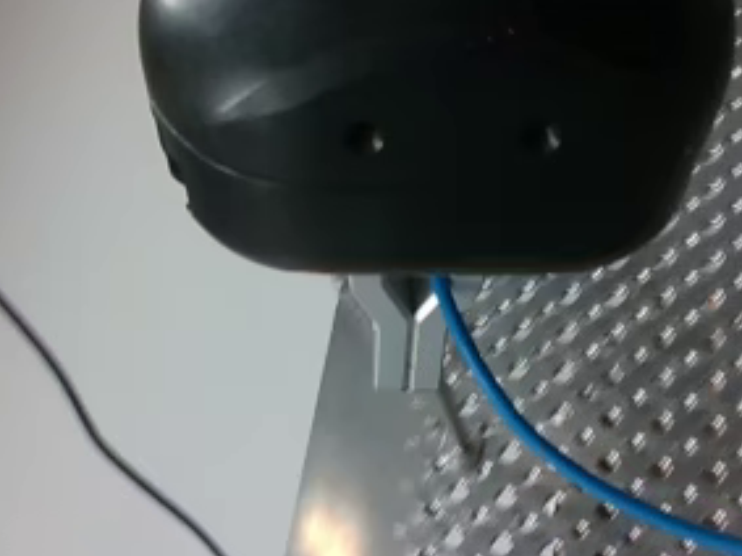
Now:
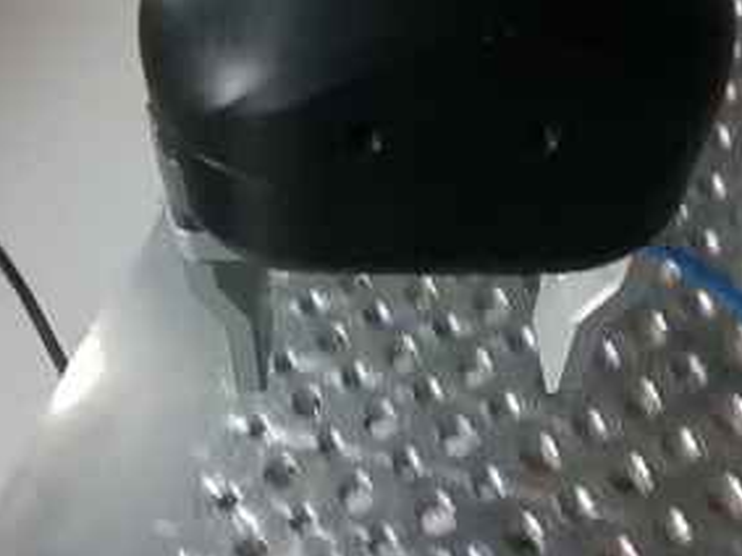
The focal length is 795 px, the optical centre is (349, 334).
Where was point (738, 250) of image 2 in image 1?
[705, 501]
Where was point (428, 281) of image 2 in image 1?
[500, 537]
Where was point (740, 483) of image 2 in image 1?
out of view
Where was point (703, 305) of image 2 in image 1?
[686, 548]
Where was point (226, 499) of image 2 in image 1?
out of view
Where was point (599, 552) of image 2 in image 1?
out of view
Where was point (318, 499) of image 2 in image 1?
out of view
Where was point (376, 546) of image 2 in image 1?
out of view
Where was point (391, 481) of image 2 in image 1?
out of view
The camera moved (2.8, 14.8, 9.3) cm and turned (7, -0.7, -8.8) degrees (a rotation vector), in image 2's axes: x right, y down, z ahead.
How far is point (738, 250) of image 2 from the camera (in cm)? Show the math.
Match in image 1: (705, 501)
Lens distortion: small
Corrected for the turn = (705, 501) rotated by (-7, 0.7, 8.8) degrees = (692, 663)
Disparity in y = 663 - 250 = 413 px
Pixels from centre = 663 - 334 = 329 px
Depth = (focal length * move down - pixels from centre * move ahead) / disparity = (795 * 14.8 - 329 * 9.3) / 413 = (11766 - 3059.7) / 413 = 8706.3 / 413 = 21.1 cm
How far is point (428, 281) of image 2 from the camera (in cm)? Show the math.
Match in image 1: (500, 537)
Lens distortion: small
Corrected for the turn = (500, 537) rotated by (-7, 0.7, 8.8) degrees = (475, 667)
Disparity in y = 667 - 281 = 386 px
Pixels from centre = 667 - 334 = 333 px
Depth = (focal length * move down - pixels from centre * move ahead) / disparity = (795 * 14.8 - 333 * 9.3) / 386 = (11766 - 3096.9) / 386 = 8669.1 / 386 = 22.5 cm
